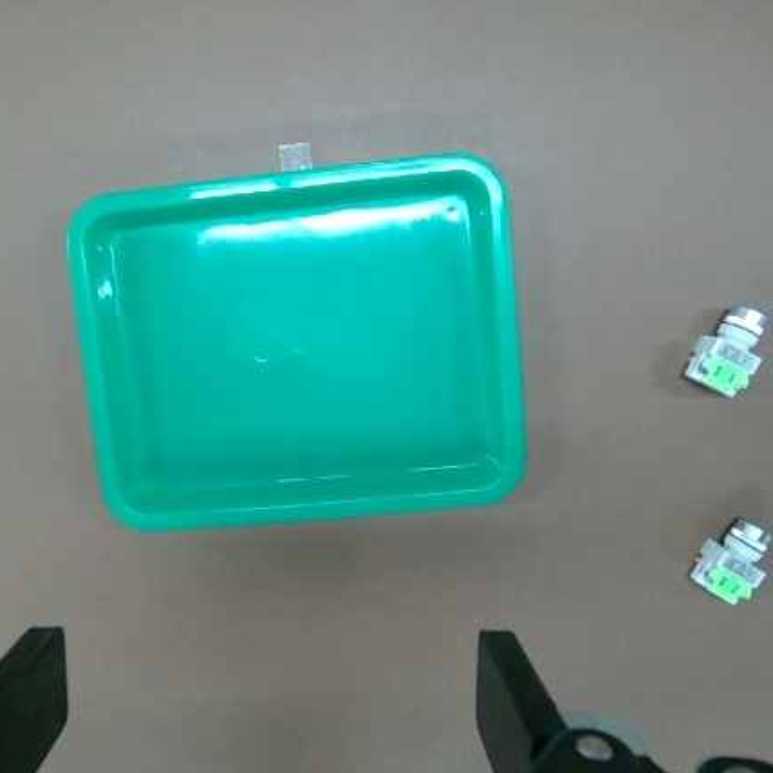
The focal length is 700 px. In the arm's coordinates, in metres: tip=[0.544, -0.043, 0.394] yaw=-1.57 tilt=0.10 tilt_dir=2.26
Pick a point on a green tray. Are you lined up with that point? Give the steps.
Green tray: at (298, 336)
Spot straight below the gripper: (343, 384)
Offset right in the image ~ -0.035 m
Offset up in the image ~ 0.038 m
Image right, in the arm's axes = (cos(yaw), sin(yaw)) = (cos(-1.57), sin(-1.57)) = (0.001, -1.000)
Image up, in the arm's axes = (-sin(yaw), cos(yaw)) = (1.000, 0.001)
Move = offset right * image right + offset up * image up = -0.035 * (0.001, -1.000) + 0.038 * (1.000, 0.001) = (0.038, 0.035) m
New position = tip + move = (0.544, -0.043) + (0.038, 0.035) = (0.582, -0.008) m
Length of the move = sqrt(0.038**2 + 0.035**2) = 0.052 m
Lined up (within 0.02 m)? 0.052 >= 0.02, so no
